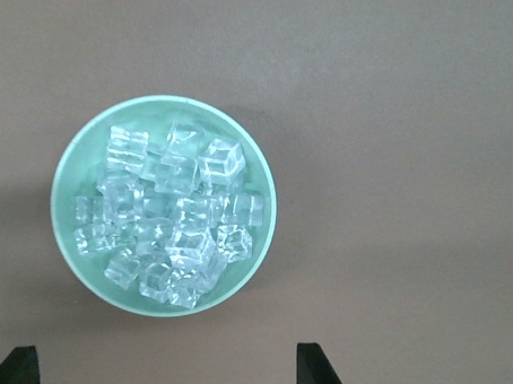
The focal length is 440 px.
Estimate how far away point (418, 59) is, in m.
0.30
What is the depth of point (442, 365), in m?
0.33
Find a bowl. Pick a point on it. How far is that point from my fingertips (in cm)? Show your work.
Where the fingertips would meet: at (168, 353), depth ≈ 16.4 cm
Bowl: at (150, 113), depth ≈ 26.3 cm
Forward = object depth - fingertip depth = 26.3 - 16.4 = 9.9 cm
Right of the fingertips ≈ -1.7 cm
Down from the fingertips ≈ -10.8 cm
Distance = sqrt(forward^2 + right^2 + down^2) = sqrt(9.9^2 + (-1.7)^2 + (-10.8)^2) = 14.7 cm
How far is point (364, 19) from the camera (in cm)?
29.4
